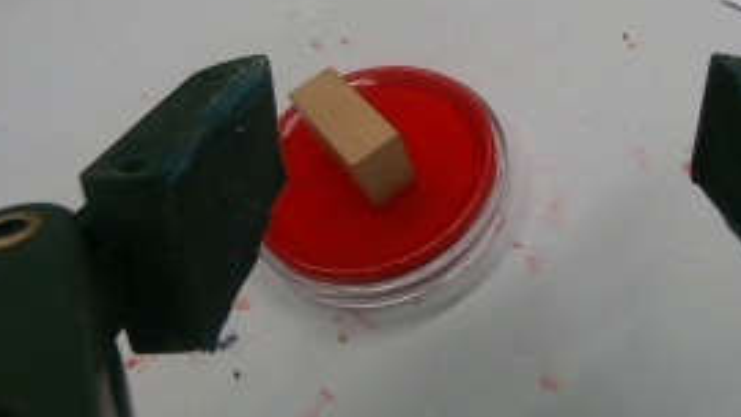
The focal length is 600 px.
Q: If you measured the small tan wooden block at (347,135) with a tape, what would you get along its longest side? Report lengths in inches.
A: 1.6 inches
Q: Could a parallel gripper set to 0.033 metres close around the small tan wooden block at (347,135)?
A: yes
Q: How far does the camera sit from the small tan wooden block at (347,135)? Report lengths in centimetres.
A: 15.5 centimetres
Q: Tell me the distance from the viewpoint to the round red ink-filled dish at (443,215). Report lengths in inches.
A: 6.5 inches
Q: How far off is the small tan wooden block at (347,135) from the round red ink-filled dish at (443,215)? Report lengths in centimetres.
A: 3.4 centimetres
